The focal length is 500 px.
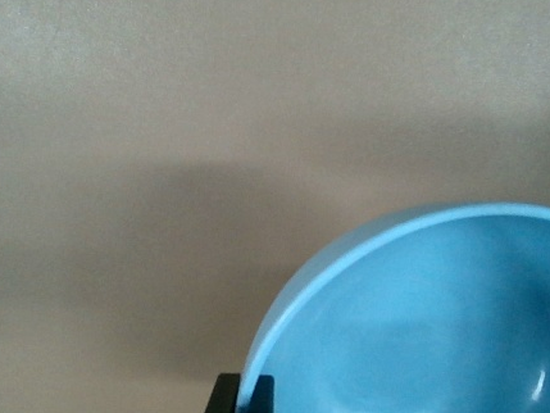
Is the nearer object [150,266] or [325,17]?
[325,17]

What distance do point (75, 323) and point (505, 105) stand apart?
281 mm

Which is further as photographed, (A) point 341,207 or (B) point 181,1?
(A) point 341,207

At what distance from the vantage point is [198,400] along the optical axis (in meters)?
0.31

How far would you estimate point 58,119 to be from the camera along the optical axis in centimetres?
27.1

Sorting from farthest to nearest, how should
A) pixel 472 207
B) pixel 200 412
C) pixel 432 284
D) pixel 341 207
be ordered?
pixel 200 412 > pixel 341 207 > pixel 432 284 > pixel 472 207

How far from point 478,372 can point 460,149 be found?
0.14m

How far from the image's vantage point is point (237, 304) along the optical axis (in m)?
0.30

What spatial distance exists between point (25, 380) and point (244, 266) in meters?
0.16

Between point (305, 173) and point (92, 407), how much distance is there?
202 millimetres

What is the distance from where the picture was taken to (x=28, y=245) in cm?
28.6

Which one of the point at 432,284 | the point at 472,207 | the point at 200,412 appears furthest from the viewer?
the point at 200,412

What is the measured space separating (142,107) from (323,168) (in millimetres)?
104

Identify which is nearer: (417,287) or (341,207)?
(417,287)

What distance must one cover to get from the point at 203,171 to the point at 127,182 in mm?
43

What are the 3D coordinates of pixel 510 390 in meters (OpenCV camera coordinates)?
(0.086, 0.067, 0.175)

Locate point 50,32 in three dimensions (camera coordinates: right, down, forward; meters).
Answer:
(-0.116, -0.090, 0.261)

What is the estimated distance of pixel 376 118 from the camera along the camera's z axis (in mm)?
276

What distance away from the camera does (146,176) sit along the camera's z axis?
279mm

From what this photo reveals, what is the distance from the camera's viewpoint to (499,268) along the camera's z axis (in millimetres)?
166

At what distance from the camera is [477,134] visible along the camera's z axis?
280 millimetres

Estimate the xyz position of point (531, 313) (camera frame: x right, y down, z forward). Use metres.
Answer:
(0.089, 0.037, 0.170)

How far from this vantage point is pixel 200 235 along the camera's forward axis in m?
0.29
